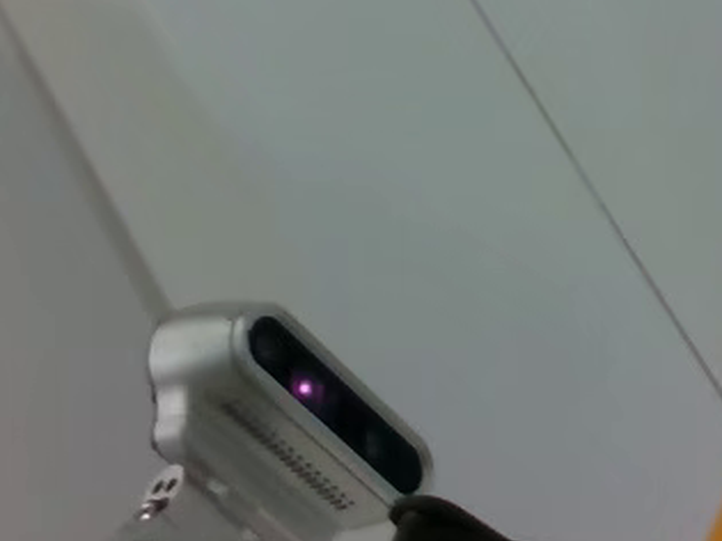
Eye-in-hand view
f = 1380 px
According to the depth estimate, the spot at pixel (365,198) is 883 mm from the camera.
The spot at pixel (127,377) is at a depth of 1409 mm.
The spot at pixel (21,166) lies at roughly 1430 mm from the camera.
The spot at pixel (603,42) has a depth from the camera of 601 mm.
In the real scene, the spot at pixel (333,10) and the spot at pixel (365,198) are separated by 133 mm, point to point.
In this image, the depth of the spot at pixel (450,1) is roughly 694 mm.
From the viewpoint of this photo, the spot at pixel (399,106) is 791 mm away.
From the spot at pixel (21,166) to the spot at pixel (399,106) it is 736 mm.
